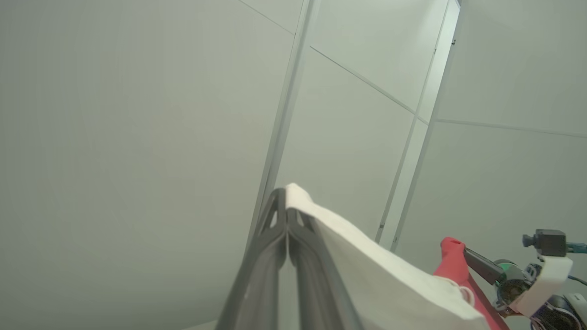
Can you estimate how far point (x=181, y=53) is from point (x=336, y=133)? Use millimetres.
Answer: Close to 486 millimetres.
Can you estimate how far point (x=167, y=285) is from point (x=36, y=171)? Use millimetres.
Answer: Close to 353 millimetres.
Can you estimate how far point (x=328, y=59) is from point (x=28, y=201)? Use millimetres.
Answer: Close to 737 millimetres.
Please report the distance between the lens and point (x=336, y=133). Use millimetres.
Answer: 791 millimetres from the camera.
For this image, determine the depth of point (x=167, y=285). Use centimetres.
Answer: It's 55.8 centimetres away.
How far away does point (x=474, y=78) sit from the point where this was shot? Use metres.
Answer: The camera is 0.881 metres from point (x=474, y=78).
